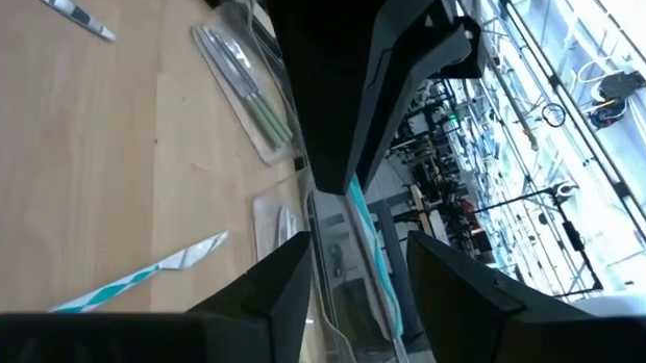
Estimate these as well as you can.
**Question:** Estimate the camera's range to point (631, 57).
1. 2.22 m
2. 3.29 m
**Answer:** 2

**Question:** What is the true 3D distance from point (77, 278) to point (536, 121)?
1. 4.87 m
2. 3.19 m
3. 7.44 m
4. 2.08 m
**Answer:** 1

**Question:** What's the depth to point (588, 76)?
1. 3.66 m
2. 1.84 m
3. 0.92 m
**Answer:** 1

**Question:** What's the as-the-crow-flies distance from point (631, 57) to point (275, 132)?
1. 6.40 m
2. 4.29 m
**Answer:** 2

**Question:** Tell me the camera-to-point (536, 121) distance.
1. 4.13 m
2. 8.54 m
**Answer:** 1

